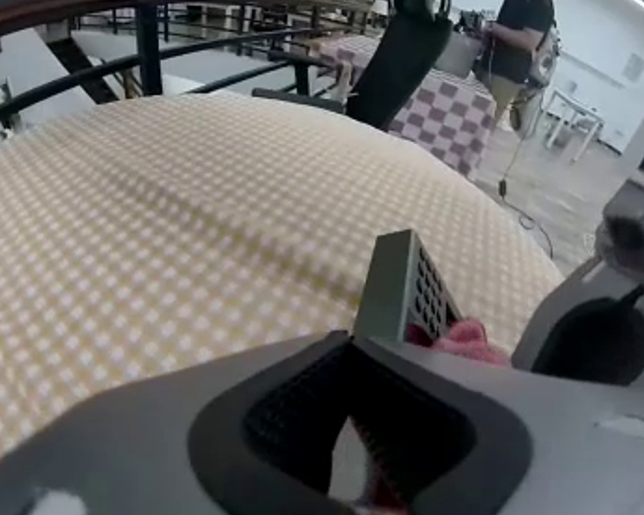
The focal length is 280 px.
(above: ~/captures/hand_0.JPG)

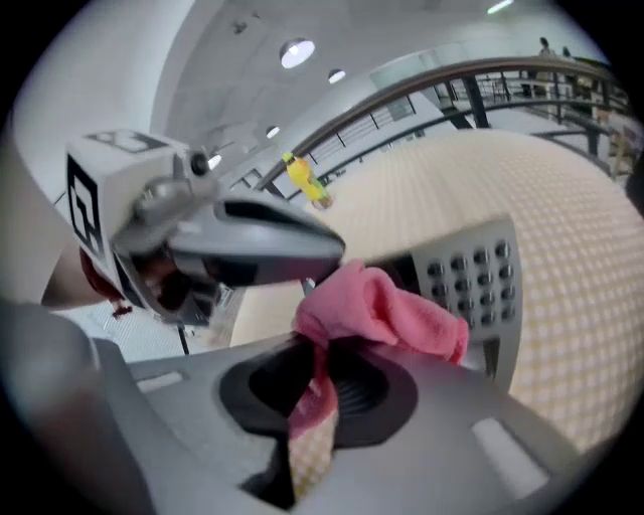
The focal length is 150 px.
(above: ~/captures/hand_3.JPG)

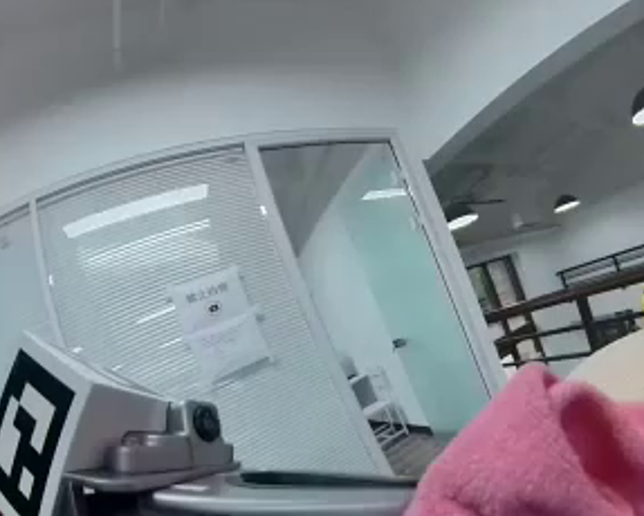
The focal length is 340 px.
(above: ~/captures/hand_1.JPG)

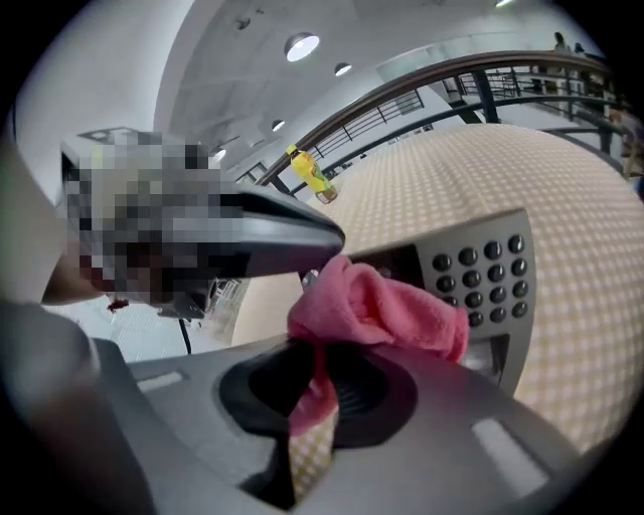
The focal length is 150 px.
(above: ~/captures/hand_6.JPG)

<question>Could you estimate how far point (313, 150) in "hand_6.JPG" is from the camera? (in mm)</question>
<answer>Point (313, 150) in "hand_6.JPG" lies at roughly 5678 mm from the camera.</answer>
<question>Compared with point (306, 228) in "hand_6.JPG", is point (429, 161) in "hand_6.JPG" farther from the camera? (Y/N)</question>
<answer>Y</answer>
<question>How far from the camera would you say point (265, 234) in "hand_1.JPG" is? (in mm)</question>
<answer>Point (265, 234) in "hand_1.JPG" sits 2001 mm from the camera.</answer>
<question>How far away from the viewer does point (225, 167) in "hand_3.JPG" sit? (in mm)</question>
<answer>The depth of point (225, 167) in "hand_3.JPG" is 3686 mm.</answer>
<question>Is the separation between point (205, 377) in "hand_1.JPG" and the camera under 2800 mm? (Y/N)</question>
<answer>Y</answer>
